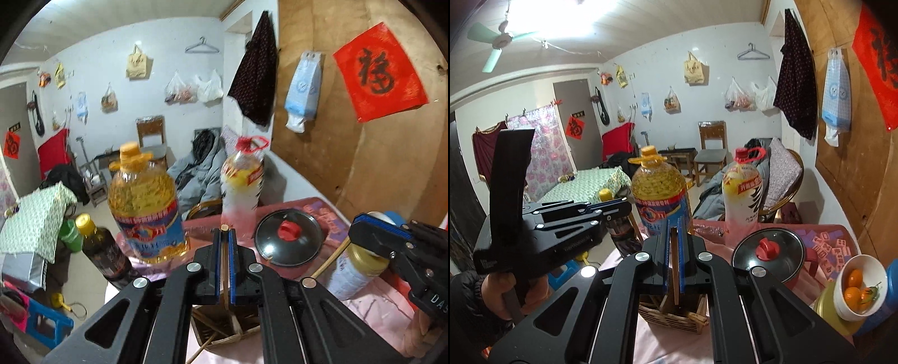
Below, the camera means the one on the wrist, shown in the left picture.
Q: From where this photo was taken, how far away is the dark bottle near (105, 252) (cm)? Leave out the unit.
A: 24.8
Q: Report the depth value at the wooden utensil holder near (221, 327). Answer in cm. Leave out the unit.
A: 24.8
Q: Which has the larger depth value, the point at (144, 61) or the point at (112, 245)?
A: point at (144, 61)
